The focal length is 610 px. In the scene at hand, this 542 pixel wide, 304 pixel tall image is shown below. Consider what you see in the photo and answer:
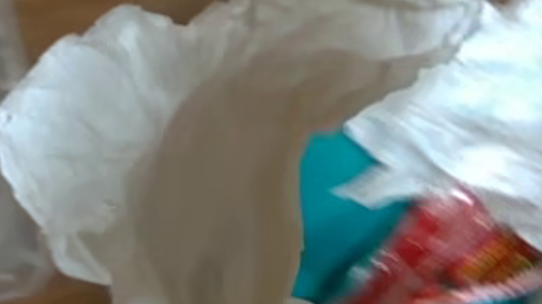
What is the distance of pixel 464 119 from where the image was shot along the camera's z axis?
262 millimetres

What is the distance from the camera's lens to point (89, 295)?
0.303 m

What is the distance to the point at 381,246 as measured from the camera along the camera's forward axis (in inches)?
11.37

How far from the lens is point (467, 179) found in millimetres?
266

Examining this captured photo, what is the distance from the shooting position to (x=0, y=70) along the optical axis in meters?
0.289

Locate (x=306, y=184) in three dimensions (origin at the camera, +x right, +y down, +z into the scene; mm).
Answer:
(16, 15, 290)

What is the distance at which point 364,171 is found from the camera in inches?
11.34

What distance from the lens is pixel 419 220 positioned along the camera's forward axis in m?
0.278

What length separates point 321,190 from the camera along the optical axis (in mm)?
290

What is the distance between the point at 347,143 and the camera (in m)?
0.287

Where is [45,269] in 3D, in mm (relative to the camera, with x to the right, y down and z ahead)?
(-113, 59, 300)

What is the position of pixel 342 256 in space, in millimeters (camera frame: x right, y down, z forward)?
(33, 49, 292)
